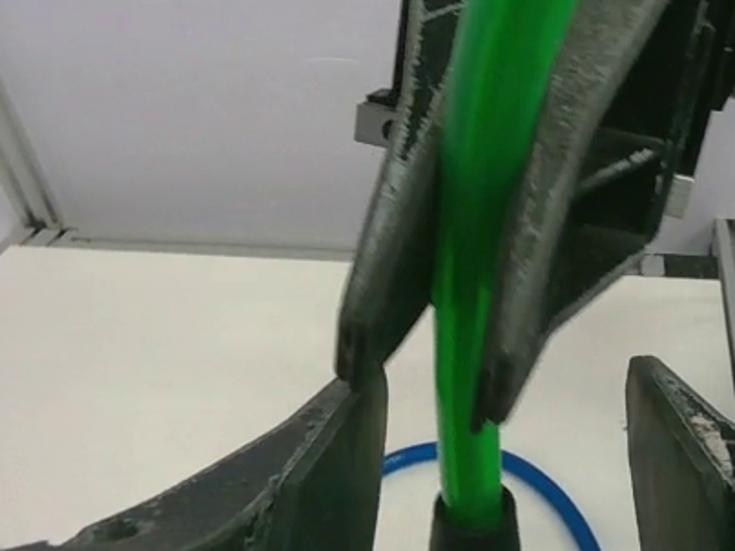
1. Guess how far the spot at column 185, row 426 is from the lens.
around 0.633 m
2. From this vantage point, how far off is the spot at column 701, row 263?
around 0.719 m
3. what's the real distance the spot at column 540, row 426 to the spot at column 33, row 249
around 0.558 m
